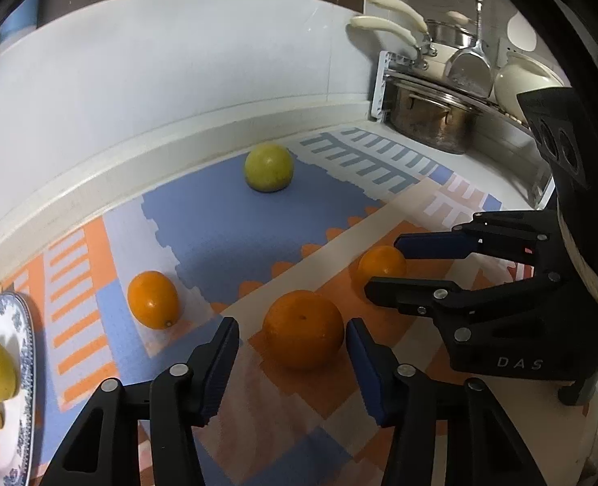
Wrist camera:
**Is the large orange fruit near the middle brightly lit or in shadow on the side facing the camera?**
Mostly in shadow.

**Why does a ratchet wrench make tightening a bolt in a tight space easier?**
It turns the bolt in one direction and swings back freely, so you don't have to lift it off and reposition it.

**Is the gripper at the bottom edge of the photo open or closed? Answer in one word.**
Open

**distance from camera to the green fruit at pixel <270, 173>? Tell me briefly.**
22.0 cm.

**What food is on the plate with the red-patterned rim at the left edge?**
The rim pattern is blue, not red; a yellowish-green round fruit is on it.

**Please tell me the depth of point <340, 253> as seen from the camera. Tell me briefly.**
Roughly 18.4 cm from the viewpoint.

